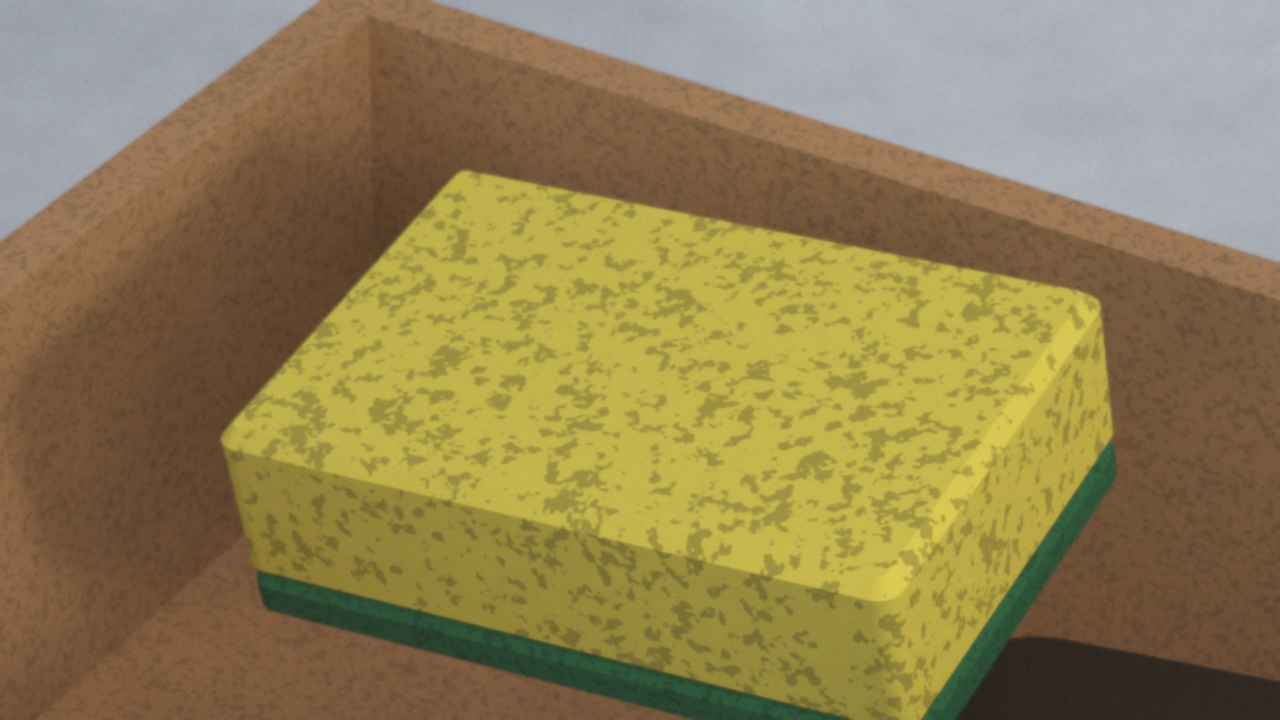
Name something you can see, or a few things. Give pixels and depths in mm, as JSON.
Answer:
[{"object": "sponge", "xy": [678, 458], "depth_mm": 542}]

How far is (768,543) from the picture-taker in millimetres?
526

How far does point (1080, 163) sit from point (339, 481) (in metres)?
0.24

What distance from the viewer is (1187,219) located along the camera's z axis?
0.75 m

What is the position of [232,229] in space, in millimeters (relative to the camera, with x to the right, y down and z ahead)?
(-59, -19, 635)

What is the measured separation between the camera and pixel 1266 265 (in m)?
0.60

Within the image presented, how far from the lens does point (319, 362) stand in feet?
1.87

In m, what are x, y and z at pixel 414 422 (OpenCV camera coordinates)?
(-0.028, 0.008, 0.556)

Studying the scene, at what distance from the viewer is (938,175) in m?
0.62

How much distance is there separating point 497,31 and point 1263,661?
0.473 ft

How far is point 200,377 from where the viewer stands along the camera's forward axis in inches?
25.18

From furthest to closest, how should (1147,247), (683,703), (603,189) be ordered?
(603,189), (1147,247), (683,703)

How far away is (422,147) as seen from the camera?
658mm

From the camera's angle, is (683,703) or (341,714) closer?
(683,703)

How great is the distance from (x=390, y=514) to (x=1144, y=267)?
11.5cm

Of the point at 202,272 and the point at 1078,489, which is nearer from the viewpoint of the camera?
the point at 1078,489

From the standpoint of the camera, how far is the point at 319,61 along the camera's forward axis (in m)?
0.64

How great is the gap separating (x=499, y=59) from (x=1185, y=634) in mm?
129
